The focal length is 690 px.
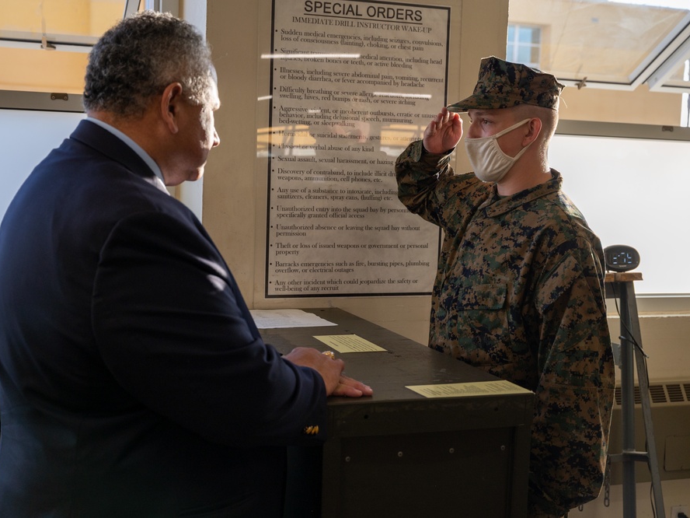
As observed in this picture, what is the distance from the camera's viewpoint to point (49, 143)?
2.58 metres

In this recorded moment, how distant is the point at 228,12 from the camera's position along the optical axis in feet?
7.41

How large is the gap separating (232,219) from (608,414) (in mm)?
1301

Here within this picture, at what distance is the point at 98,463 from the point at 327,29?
1.72 metres

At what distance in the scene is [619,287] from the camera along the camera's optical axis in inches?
107

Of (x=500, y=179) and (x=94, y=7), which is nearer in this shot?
(x=500, y=179)

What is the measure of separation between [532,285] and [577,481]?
484 millimetres

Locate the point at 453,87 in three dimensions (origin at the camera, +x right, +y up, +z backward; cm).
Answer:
(40, 63, -255)

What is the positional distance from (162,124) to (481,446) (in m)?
0.87

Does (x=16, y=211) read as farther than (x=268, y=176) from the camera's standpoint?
No

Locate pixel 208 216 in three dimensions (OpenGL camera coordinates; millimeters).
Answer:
(-455, 141, -2304)

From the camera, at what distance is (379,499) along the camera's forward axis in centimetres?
133

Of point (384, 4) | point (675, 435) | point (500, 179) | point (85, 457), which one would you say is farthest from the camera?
point (675, 435)

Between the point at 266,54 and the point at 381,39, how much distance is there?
1.38 feet

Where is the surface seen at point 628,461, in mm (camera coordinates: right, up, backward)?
(1122, -802, -2769)

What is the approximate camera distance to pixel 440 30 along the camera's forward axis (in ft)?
8.27

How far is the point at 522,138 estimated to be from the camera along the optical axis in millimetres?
1982

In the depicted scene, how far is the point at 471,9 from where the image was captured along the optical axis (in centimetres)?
256

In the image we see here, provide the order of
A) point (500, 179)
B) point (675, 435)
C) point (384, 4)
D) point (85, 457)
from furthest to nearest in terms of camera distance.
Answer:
point (675, 435), point (384, 4), point (500, 179), point (85, 457)

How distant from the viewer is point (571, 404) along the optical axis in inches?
66.2

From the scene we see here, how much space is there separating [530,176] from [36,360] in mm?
1412

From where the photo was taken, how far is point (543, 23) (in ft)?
10.2
